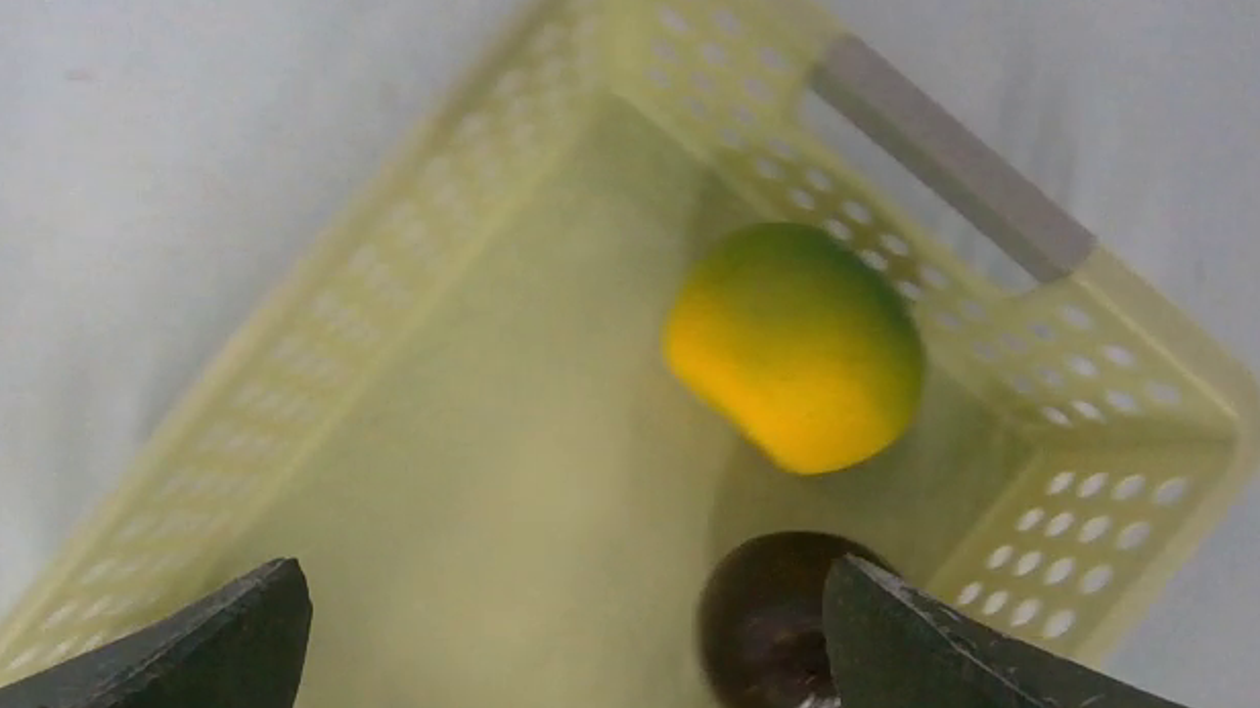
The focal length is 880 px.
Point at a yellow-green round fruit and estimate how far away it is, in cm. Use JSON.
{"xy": [792, 340], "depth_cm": 22.6}
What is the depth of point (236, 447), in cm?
24.1
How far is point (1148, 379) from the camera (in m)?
0.222
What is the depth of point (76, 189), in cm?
29.5
